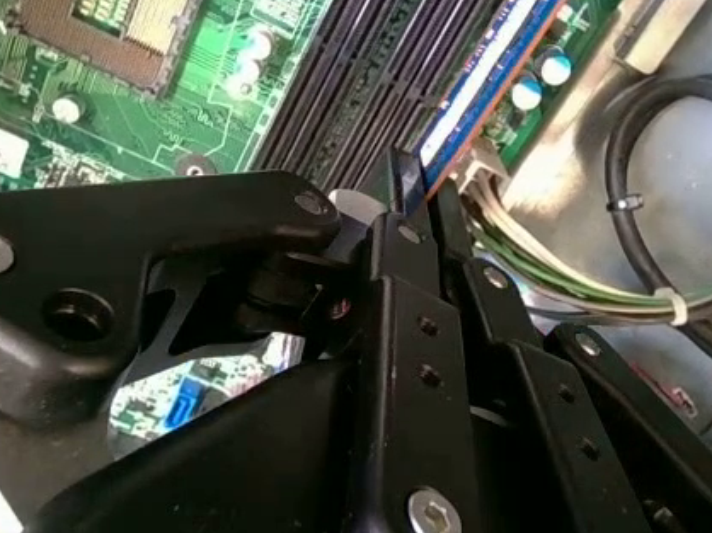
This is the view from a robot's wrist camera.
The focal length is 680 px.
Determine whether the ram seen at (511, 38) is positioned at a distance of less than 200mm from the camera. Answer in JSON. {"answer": true}
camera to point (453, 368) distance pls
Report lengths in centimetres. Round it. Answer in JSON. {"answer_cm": 9}
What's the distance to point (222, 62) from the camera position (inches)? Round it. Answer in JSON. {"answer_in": 7}
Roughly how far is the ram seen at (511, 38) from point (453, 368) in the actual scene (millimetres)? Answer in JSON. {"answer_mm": 88}
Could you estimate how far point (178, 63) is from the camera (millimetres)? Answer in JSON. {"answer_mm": 179}
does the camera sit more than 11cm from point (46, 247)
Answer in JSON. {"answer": false}
